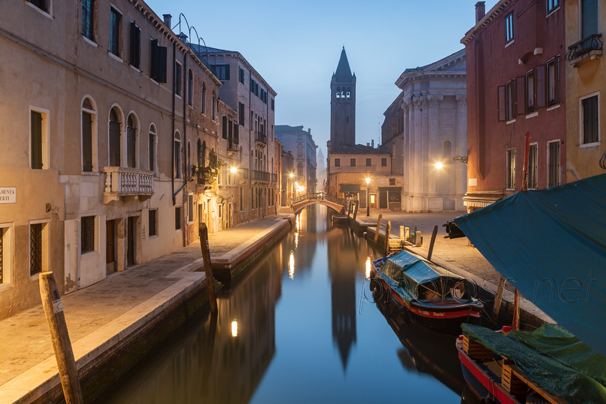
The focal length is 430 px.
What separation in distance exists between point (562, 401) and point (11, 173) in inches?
348

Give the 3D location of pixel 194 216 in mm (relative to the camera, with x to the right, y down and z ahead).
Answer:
(-4612, 618, 18469)

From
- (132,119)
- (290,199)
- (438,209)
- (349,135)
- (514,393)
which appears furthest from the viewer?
(349,135)

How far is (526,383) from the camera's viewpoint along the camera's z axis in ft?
17.2

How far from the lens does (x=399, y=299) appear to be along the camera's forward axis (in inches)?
442

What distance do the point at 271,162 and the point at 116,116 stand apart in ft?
88.7

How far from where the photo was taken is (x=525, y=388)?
5.43 metres

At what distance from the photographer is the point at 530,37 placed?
13.3 metres

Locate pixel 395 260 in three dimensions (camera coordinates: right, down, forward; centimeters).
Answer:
(275, 174, 1283)

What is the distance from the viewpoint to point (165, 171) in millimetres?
15125

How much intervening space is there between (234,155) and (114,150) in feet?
49.7

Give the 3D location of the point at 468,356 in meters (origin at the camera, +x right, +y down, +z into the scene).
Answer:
(2.54, 2.37, 6.66)

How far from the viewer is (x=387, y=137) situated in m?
58.4

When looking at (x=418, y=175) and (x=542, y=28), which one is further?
(x=418, y=175)

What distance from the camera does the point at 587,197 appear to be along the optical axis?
5.65m

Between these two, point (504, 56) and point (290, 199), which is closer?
point (504, 56)

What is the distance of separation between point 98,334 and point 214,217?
1545 centimetres

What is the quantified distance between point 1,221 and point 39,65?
10.3 feet

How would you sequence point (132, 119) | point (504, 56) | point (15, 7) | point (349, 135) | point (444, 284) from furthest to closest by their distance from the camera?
point (349, 135) → point (504, 56) → point (132, 119) → point (444, 284) → point (15, 7)

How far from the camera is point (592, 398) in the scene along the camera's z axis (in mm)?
4734

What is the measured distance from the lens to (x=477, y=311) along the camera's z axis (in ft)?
29.8

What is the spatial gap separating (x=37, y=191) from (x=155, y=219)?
5.99 meters

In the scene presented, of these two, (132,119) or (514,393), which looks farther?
(132,119)
